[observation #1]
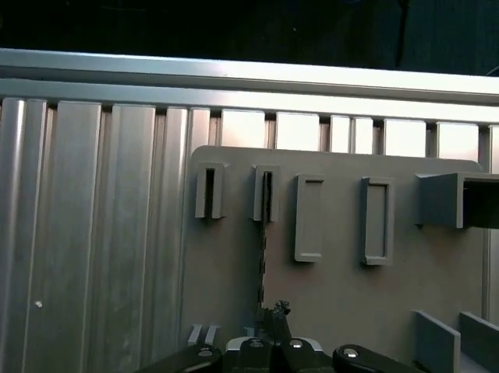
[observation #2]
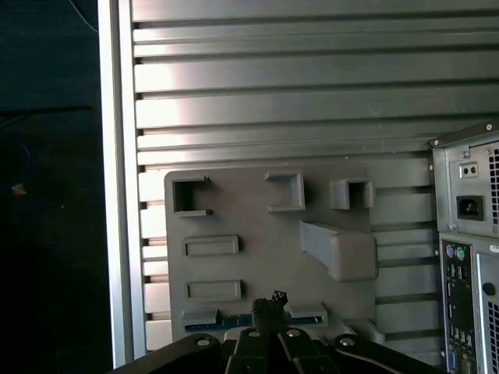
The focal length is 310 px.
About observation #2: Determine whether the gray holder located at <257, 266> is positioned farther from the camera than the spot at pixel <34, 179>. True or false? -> false
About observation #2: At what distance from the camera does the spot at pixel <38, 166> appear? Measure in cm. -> approximately 113.6 centimeters
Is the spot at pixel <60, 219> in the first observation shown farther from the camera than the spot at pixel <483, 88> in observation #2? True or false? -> false
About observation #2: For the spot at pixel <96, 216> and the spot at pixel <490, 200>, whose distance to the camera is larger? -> the spot at pixel <96, 216>
